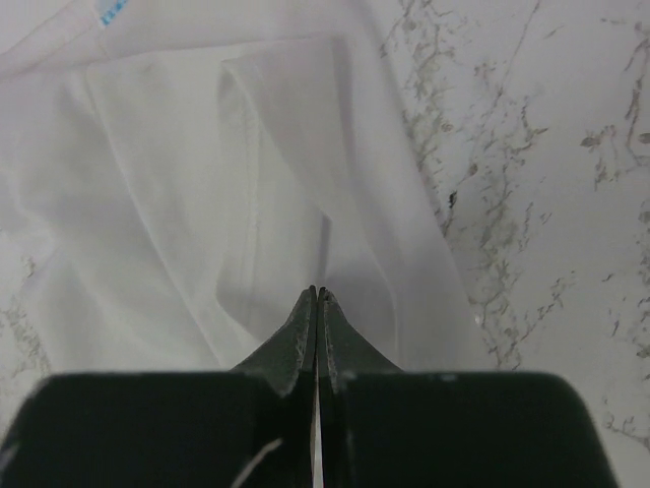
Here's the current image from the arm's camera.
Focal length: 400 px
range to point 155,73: 16.8 cm
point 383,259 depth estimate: 15.3 cm
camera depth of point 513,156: 14.0 cm
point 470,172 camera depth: 14.4 cm
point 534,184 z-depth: 13.9 cm
